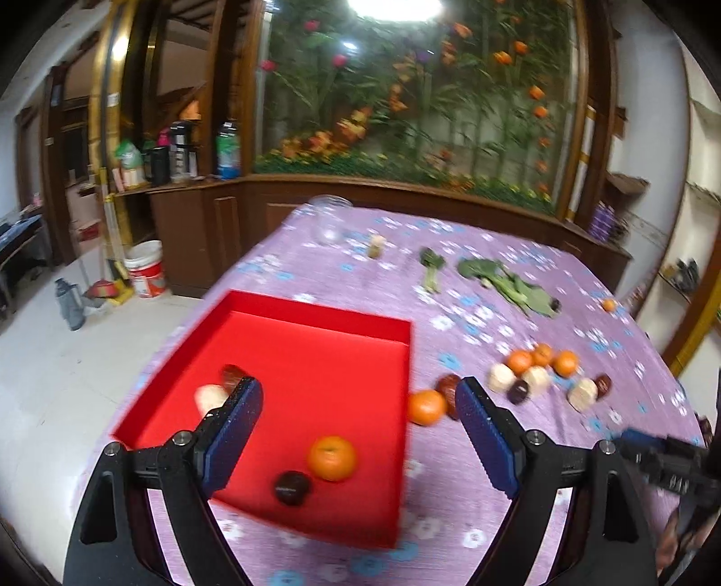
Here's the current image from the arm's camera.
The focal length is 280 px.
Is the date seen at 447,388 nearer to the camera than the orange seen at 333,458, or the other way round? Reply in plain English.
Answer:
Of the orange seen at 333,458 and the date seen at 447,388, the camera is closer to the orange.
Find the distance between the dark fruit seen at 291,486 and the camera. Reply in plain English.
Answer:
The distance from the camera to the dark fruit seen at 291,486 comes out to 15.8 cm.
For my depth test, please say which of the surface at 328,123 and the red tray seen at 316,315 is the farther object. Reply in plain English.
Answer:
Comparing the surface at 328,123 with the red tray seen at 316,315, the object at greater depth is the surface at 328,123.
What depth does the camera see the surface at 396,87 at? Reply in plain English.
Answer:
The depth of the surface at 396,87 is 103.9 cm.
Is the surface at 577,212 more in the foreground than the surface at 303,80?
Answer:
No
depth from camera for the surface at 239,345
Reply in plain English.
Answer:
As far as I can tell, the surface at 239,345 is 29.5 cm from the camera.
If you stretched a string from the surface at 527,159 straight to the red tray seen at 316,315, how long would it be? Reply in plain English.
Answer:
The distance of the surface at 527,159 from the red tray seen at 316,315 is about 154.4 cm.
